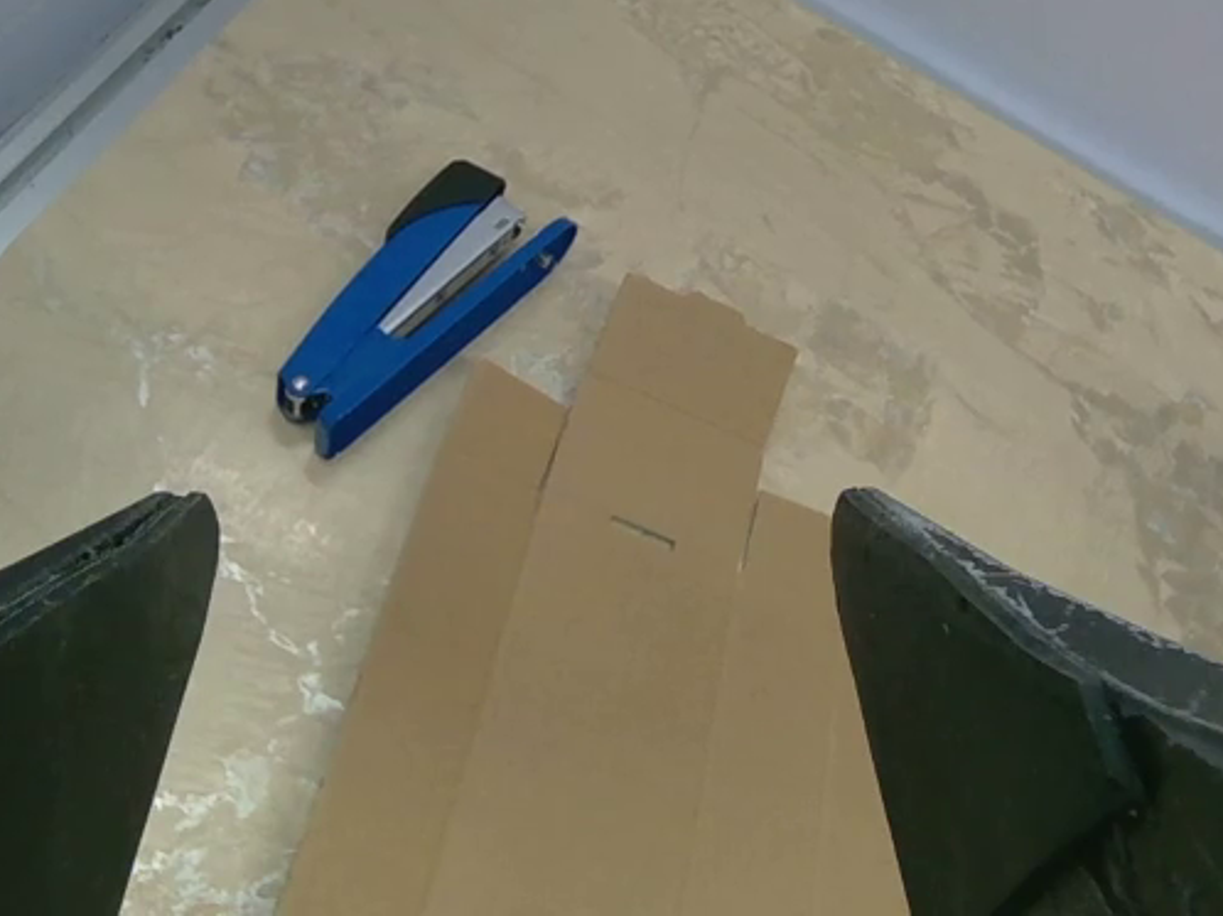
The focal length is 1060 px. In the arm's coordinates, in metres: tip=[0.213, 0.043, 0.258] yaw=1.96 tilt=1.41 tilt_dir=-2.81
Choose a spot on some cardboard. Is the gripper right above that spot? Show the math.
Cardboard: at (605, 750)
Where the gripper would land: (296, 802)
Offset right in the picture ≈ 0.109 m
Offset up in the picture ≈ 0.023 m
Picture right, in the arm's axes = (cos(yaw), sin(yaw)) = (cos(1.96), sin(1.96)) = (-0.379, 0.925)
Picture up, in the arm's axes = (-sin(yaw), cos(yaw)) = (-0.925, -0.379)
Move = offset right · picture right + offset up · picture up = 0.109 · (-0.379, 0.925) + 0.023 · (-0.925, -0.379) = (-0.063, 0.092) m
Target = tip + move = (0.213, 0.043) + (-0.063, 0.092) = (0.150, 0.135) m
Distance to move = √((-0.063)² + 0.092²) = 0.112 m
Lined up (within 0.02 m)? 0.112 ≥ 0.02, so no
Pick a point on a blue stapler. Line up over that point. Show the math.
Blue stapler: at (445, 278)
Where the gripper would land: (296, 802)
Offset right in the picture ≈ 0.031 m
Offset up in the picture ≈ 0.201 m
Picture right, in the arm's axes = (cos(yaw), sin(yaw)) = (cos(1.96), sin(1.96)) = (-0.379, 0.925)
Picture up, in the arm's axes = (-sin(yaw), cos(yaw)) = (-0.925, -0.379)
Move = offset right · picture right + offset up · picture up = 0.031 · (-0.379, 0.925) + 0.201 · (-0.925, -0.379) = (-0.198, -0.048) m
Target = tip + move = (0.213, 0.043) + (-0.198, -0.048) = (0.015, -0.005) m
Distance to move = √((-0.198)² + (-0.048)²) = 0.204 m
Lined up before the move (within 0.02 m)? 0.204 ≥ 0.02, so no
